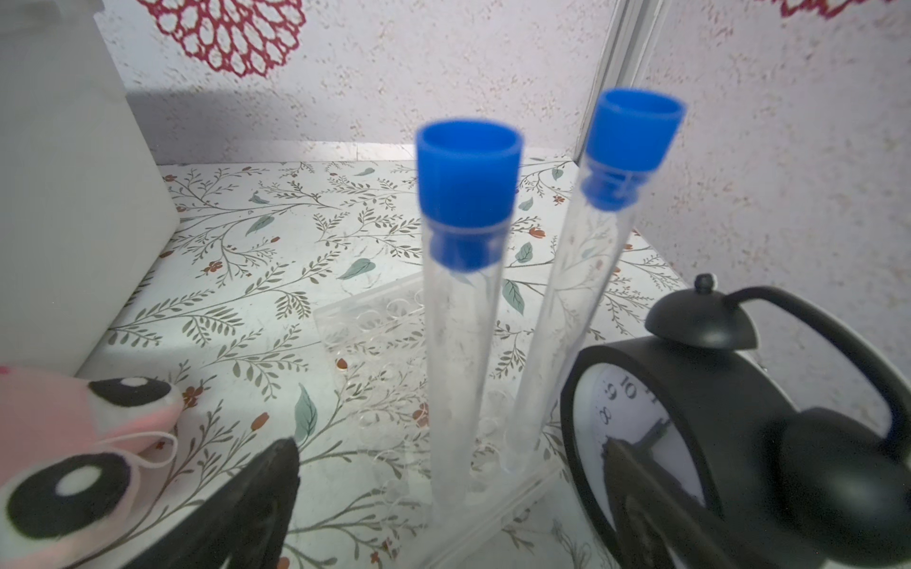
how far to strafe and how far to raise or lower to aim at the round black alarm clock near [691, 394]
I need it in inches. Tell me briefly.
Answer: You'd go 3.2 inches to the right and 0.3 inches up.
Forward gap along the gripper's pointing direction between gripper tips and the soft pink plush doll near [74, 444]? I need it in inches. Tell me briefly.
Answer: Approximately 0.8 inches.
Along the approach axis only, how far from the fingertips to the round black alarm clock near [691, 394]? I need it in inches. Tell me briefly.
Answer: Estimated 0.6 inches.
